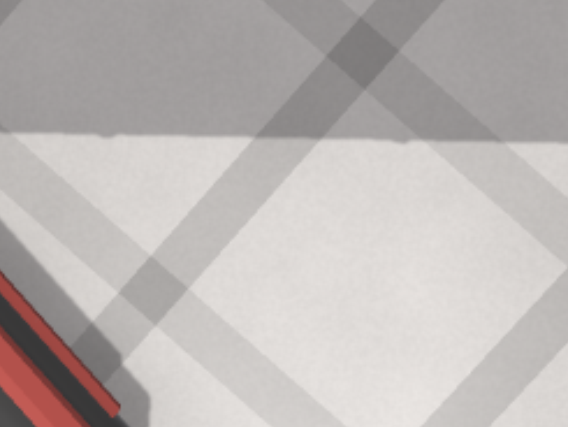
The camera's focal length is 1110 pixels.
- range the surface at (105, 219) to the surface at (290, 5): 0.039 metres.
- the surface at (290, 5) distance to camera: 0.150 metres.
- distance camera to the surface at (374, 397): 0.157 metres.
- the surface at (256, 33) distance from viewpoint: 0.150 metres.
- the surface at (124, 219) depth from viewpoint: 0.153 metres.
